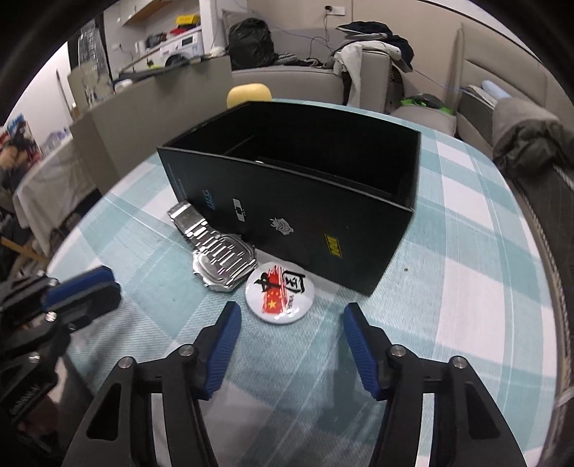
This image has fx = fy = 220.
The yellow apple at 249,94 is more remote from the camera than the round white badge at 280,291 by 6 inches.
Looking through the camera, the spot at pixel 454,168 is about 10 inches away.
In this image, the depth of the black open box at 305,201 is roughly 4 inches.
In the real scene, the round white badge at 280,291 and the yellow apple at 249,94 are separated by 12 inches, point to point.
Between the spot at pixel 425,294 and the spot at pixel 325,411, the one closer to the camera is the spot at pixel 325,411.
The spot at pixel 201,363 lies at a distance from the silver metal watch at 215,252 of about 3 inches.
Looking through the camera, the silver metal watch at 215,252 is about 6 inches away.
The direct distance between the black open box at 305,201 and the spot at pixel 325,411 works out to 4 inches.
